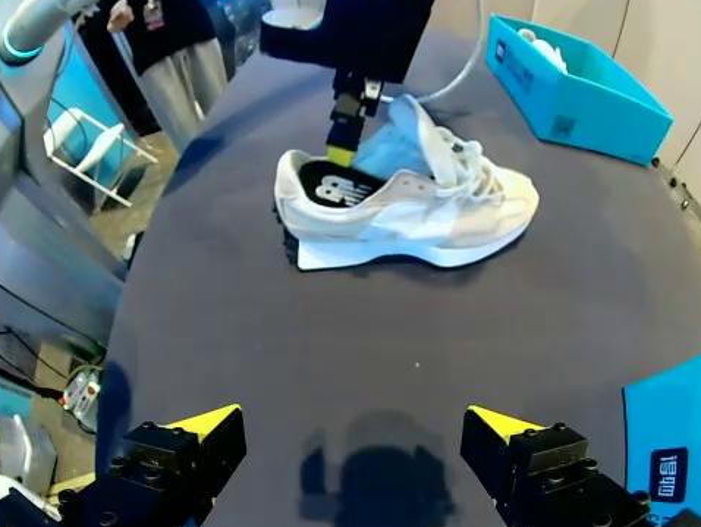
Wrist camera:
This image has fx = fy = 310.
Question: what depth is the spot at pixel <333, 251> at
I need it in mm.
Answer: About 322 millimetres from the camera.

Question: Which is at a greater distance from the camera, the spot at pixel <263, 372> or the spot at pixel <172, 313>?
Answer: The spot at pixel <172, 313> sits farther back.

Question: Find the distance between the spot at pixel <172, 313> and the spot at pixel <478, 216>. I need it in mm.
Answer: ~364 millimetres

